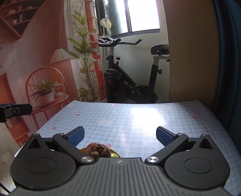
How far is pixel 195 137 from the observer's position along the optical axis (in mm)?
339

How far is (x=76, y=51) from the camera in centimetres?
103.7

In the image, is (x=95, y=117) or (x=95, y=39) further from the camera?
(x=95, y=39)

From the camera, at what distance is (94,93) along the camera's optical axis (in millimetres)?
1320

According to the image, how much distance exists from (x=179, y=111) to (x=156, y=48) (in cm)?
57.2

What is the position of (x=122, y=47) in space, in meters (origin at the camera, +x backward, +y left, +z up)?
(-1.477, -0.039, 0.744)

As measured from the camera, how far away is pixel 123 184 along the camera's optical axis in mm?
39

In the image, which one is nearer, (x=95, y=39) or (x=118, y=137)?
(x=118, y=137)

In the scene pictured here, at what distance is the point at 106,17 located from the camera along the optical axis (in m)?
1.557

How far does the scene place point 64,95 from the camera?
3.432ft

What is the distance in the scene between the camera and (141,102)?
1279 millimetres

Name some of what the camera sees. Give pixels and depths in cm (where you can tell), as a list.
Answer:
- dark purple mangosteen (98, 150): 24.8 cm
- yellow-green fruit (114, 155)

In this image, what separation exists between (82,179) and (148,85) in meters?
1.158

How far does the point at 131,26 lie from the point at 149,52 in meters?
0.542

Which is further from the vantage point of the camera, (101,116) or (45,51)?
(45,51)

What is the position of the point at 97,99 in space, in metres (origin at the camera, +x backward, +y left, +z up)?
(-1.374, 0.274, -0.001)

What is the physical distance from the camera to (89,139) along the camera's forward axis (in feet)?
1.414

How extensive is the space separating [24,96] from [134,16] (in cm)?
169.2
